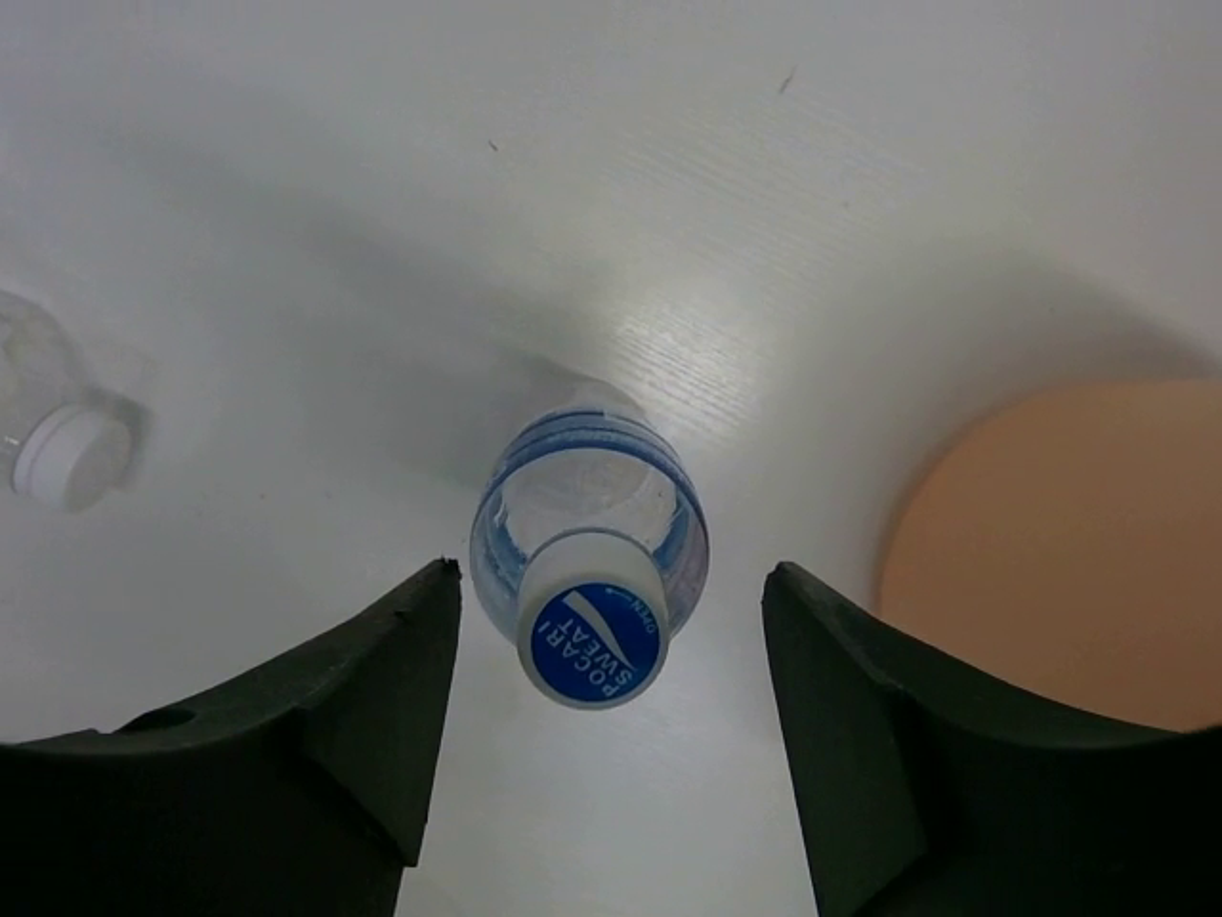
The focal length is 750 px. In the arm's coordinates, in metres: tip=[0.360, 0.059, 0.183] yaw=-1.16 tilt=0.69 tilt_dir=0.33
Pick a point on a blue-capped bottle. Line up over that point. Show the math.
Blue-capped bottle: at (587, 535)
Going straight down, the gripper lands at: (610, 576)
Error right in the image ≈ -0.004 m
Error up in the image ≈ 0.008 m
Image right, in the arm's axes = (cos(yaw), sin(yaw)) = (cos(-1.16), sin(-1.16)) = (0.399, -0.917)
Image up, in the arm's axes = (-sin(yaw), cos(yaw)) = (0.917, 0.399)
Move = error right × image right + error up × image up = -0.004 × (0.399, -0.917) + 0.008 × (0.917, 0.399) = (0.006, 0.007) m
New position = tip + move = (0.360, 0.059) + (0.006, 0.007) = (0.366, 0.066) m
Length of the move = √(0.006² + 0.007²) = 0.009 m
Lined up before moving (within 0.02 m)? 0.009 < 0.02, so yes
